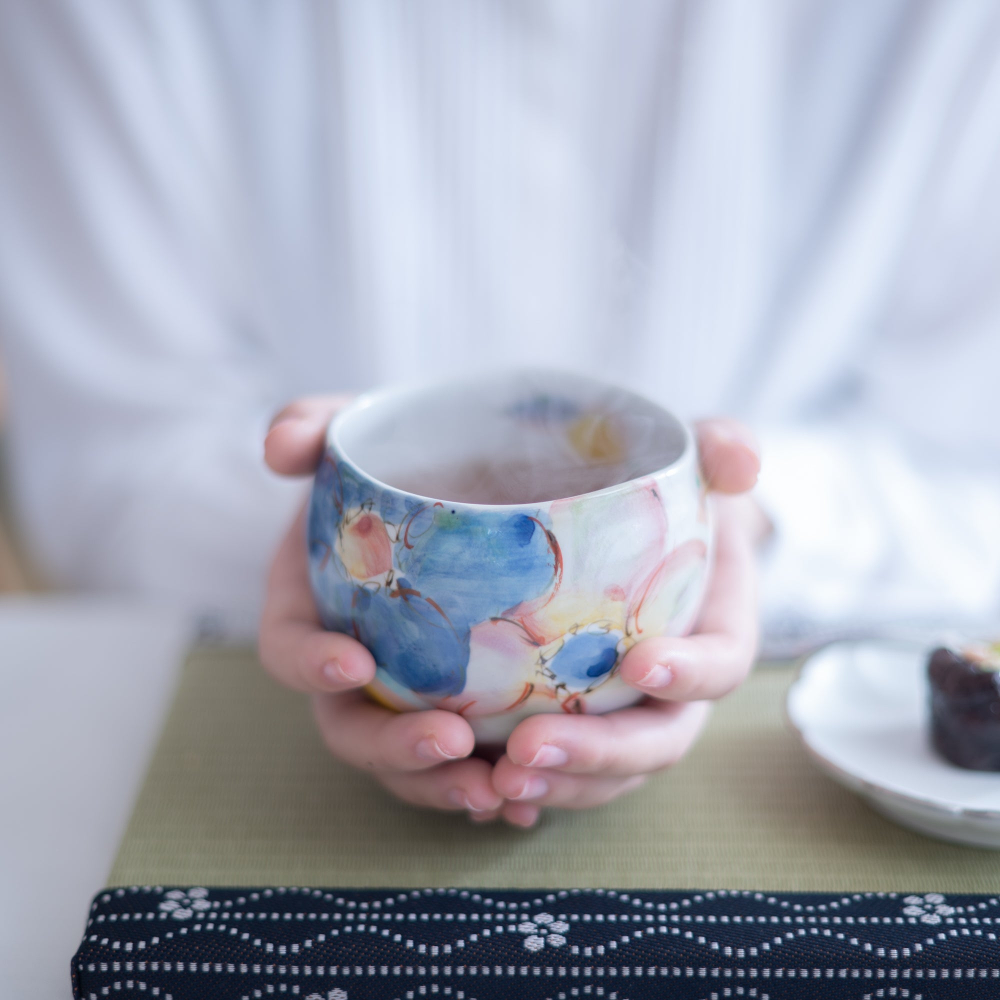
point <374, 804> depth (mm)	382
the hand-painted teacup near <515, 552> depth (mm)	321
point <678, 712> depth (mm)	362
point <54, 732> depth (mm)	427
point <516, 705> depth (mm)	339
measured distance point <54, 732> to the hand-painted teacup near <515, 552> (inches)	7.2
